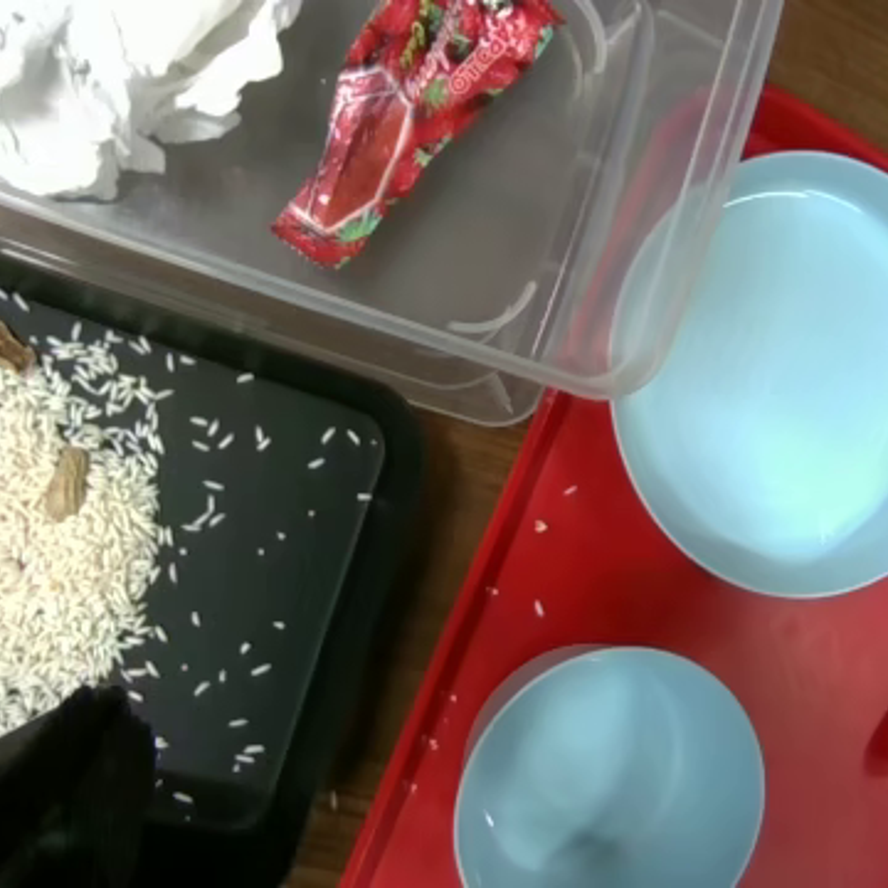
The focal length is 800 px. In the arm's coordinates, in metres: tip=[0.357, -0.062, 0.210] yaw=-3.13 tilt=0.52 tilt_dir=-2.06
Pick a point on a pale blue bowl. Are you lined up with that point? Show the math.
Pale blue bowl: at (805, 427)
Spot straight below the gripper: (382, 531)
Error right in the image ≈ 0.182 m
Error up in the image ≈ 0.041 m
Image right, in the arm's axes = (cos(yaw), sin(yaw)) = (cos(-3.13), sin(-3.13)) = (-1.000, -0.012)
Image up, in the arm's axes = (-sin(yaw), cos(yaw)) = (0.012, -1.000)
Move = error right * image right + error up * image up = 0.182 * (-1.000, -0.012) + 0.041 * (0.012, -1.000) = (-0.182, -0.043) m
Goal = tip + move = (0.357, -0.062) + (-0.182, -0.043) = (0.175, -0.105) m
Length of the move = sqrt((-0.182)^2 + (-0.043)^2) = 0.187 m
Lined up (within 0.02 m)? 0.187 >= 0.02, so no
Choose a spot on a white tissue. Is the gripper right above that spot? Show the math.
White tissue: at (114, 77)
Spot straight below the gripper: (382, 531)
Error right in the image ≈ -0.087 m
Error up in the image ≈ 0.148 m
Image right, in the arm's axes = (cos(yaw), sin(yaw)) = (cos(-3.13), sin(-3.13)) = (-1.000, -0.012)
Image up, in the arm's axes = (-sin(yaw), cos(yaw)) = (0.012, -1.000)
Move = error right * image right + error up * image up = -0.087 * (-1.000, -0.012) + 0.148 * (0.012, -1.000) = (0.089, -0.147) m
Goal = tip + move = (0.357, -0.062) + (0.089, -0.147) = (0.446, -0.209) m
Length of the move = sqrt(0.089^2 + (-0.147)^2) = 0.172 m
Lined up (within 0.02 m)? 0.172 >= 0.02, so no
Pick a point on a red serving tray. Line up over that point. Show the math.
Red serving tray: at (585, 580)
Spot straight below the gripper: (382, 531)
Error right in the image ≈ 0.083 m
Error up in the image ≈ -0.023 m
Image right, in the arm's axes = (cos(yaw), sin(yaw)) = (cos(-3.13), sin(-3.13)) = (-1.000, -0.012)
Image up, in the arm's axes = (-sin(yaw), cos(yaw)) = (0.012, -1.000)
Move = error right * image right + error up * image up = 0.083 * (-1.000, -0.012) + (-0.023) * (0.012, -1.000) = (-0.083, 0.022) m
Goal = tip + move = (0.357, -0.062) + (-0.083, 0.022) = (0.274, -0.040) m
Length of the move = sqrt((-0.083)^2 + 0.022^2) = 0.086 m
Already lined up (within 0.02 m)? 0.086 >= 0.02, so no
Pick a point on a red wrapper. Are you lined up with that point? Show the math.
Red wrapper: at (442, 50)
Spot straight below the gripper: (382, 531)
Error right in the image ≈ 0.019 m
Error up in the image ≈ 0.176 m
Image right, in the arm's axes = (cos(yaw), sin(yaw)) = (cos(-3.13), sin(-3.13)) = (-1.000, -0.012)
Image up, in the arm's axes = (-sin(yaw), cos(yaw)) = (0.012, -1.000)
Move = error right * image right + error up * image up = 0.019 * (-1.000, -0.012) + 0.176 * (0.012, -1.000) = (-0.017, -0.176) m
Goal = tip + move = (0.357, -0.062) + (-0.017, -0.176) = (0.340, -0.238) m
Length of the move = sqrt((-0.017)^2 + (-0.176)^2) = 0.177 m
Lined up (within 0.02 m)? 0.177 >= 0.02, so no
